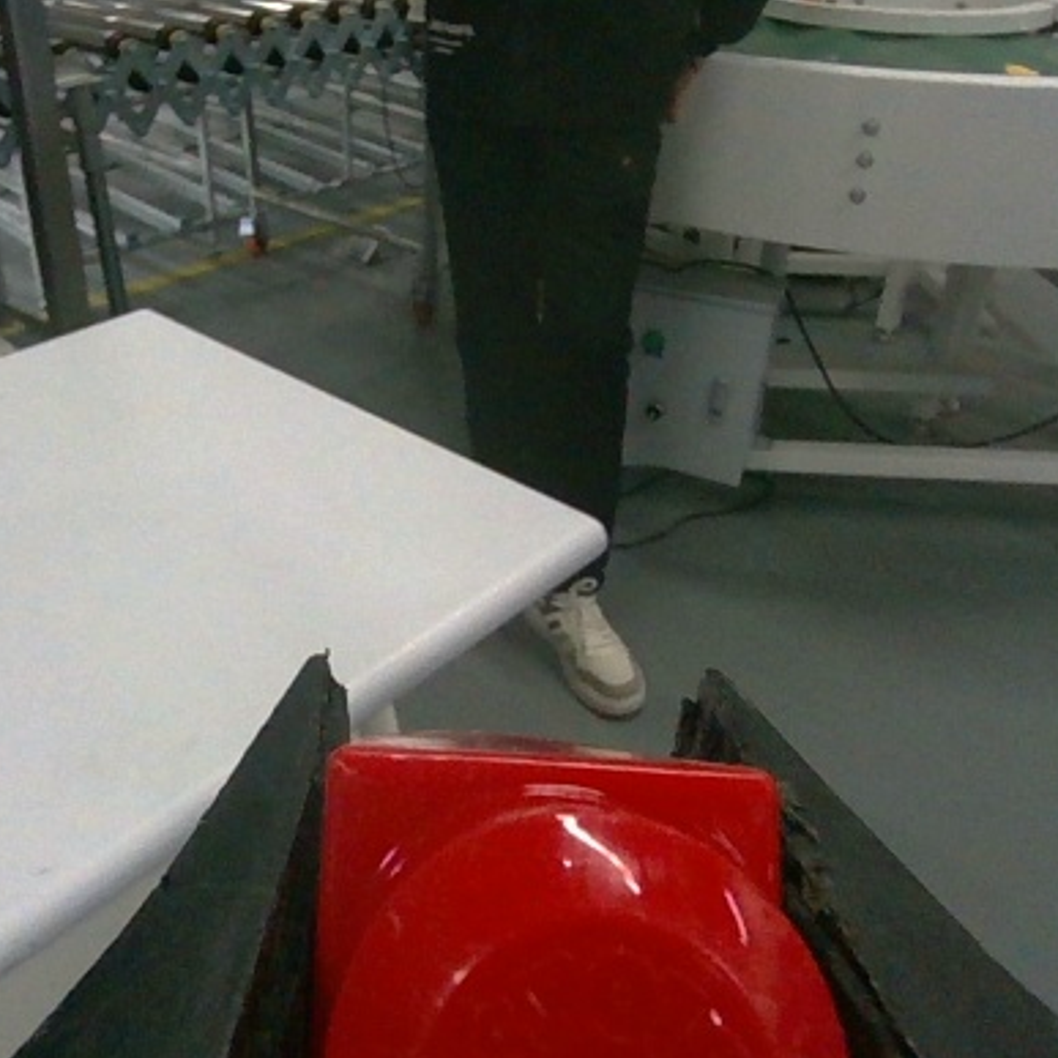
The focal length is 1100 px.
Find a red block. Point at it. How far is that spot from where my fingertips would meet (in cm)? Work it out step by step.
Where the fingertips would meet: pixel (505, 700), depth ≈ 10.1 cm
Red block: pixel (572, 930), depth ≈ 6.2 cm
Forward = object depth - fingertip depth = 6.2 - 10.1 = -3.9 cm
Right of the fingertips ≈ 0.0 cm
Down from the fingertips ≈ 0.4 cm
Distance = √(forward² + right² + down²) = √((-3.9)² + 0.0² + 0.4²) = 3.9 cm
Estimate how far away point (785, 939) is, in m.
0.067
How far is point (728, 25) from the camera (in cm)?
138.2
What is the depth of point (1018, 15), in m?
1.839
